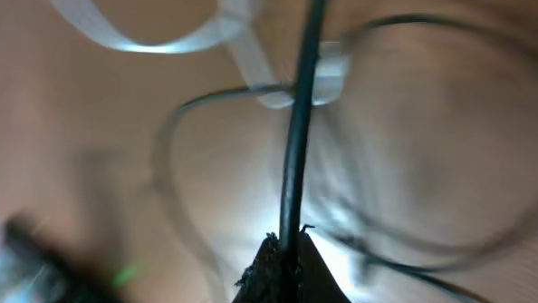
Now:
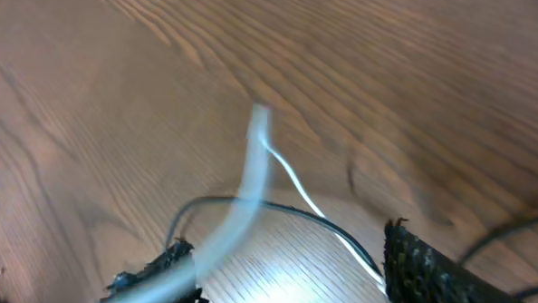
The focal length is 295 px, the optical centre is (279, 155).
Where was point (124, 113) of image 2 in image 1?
[88, 51]
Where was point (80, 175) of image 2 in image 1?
[73, 122]
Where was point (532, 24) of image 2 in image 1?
out of view
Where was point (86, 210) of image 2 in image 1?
[91, 151]
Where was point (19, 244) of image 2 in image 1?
[51, 196]
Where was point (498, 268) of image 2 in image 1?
[451, 80]
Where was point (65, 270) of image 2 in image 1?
[96, 204]
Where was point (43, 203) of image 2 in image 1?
[55, 157]
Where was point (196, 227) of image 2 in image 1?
[185, 132]
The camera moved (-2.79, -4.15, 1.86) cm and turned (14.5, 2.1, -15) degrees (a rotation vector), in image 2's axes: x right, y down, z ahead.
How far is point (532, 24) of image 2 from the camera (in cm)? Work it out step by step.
In image 1: out of view, so can't triangulate
Estimated depth ≈ 20.8 cm
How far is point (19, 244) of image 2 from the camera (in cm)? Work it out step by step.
In image 1: (51, 196)
Lens distortion: small
Without the rotation = (51, 196) rotated by (-14.5, -2.1, 15) degrees = (10, 209)
Shift in y = 209 - 244 = -35 px
Pixels from centre = 209 - 155 = 54 px
Depth = (focal length · move down - pixels from centre · move ahead) / shift = (295 · (-4.15) - 54 · 1.86) / (-35) = (-1224.25 - 100.44) / (-35) = -1324.69 / (-35) = 37.8 cm
